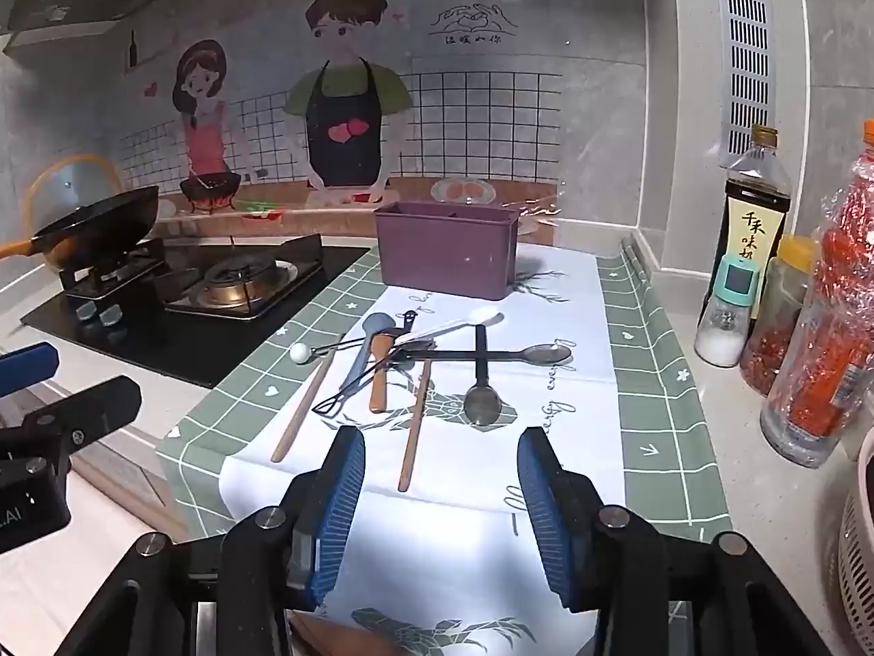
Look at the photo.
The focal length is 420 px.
distance camera the purple holder near (433, 246)
Measure in cm. Tell me briefly.
Depth: 54.1 cm.
In terms of depth, which comes first from the camera: the stove near (187, 313) or the metal spoon near (482, 400)? Tell me briefly.
The metal spoon, by the look of it.
How long is the purple holder near (433, 246), measured along its longest visible side? Measure in cm. Tell me briefly.
It's about 18.7 cm long.
